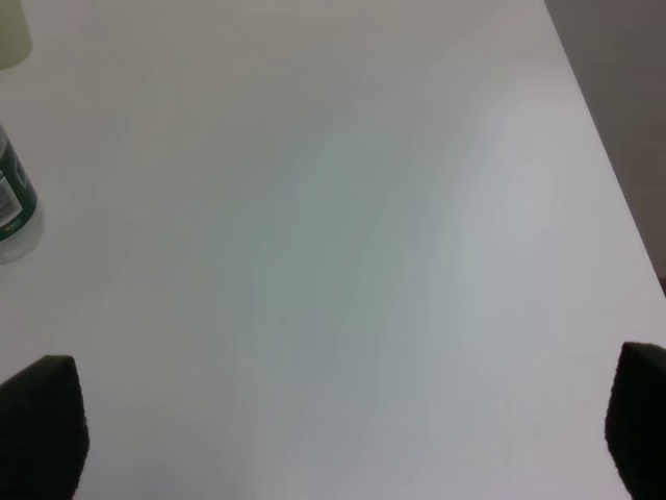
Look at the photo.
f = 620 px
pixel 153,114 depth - 49.4 cm.
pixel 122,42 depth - 54.5 cm.
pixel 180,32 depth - 56.0 cm.
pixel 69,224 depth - 42.4 cm.
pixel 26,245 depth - 40.6 cm.
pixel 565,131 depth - 51.4 cm.
